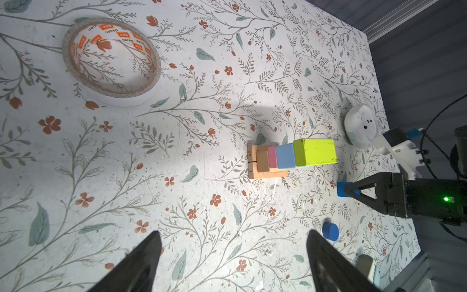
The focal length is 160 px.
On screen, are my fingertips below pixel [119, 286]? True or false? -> False.
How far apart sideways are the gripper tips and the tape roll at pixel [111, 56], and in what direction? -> 14.9 cm to the left.
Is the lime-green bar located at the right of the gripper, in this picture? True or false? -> True.
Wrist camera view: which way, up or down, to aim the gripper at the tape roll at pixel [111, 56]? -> Up.
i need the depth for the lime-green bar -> 19.4 cm.
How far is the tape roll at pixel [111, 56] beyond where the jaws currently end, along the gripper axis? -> 16.9 cm.
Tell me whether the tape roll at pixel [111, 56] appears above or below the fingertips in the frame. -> Above.
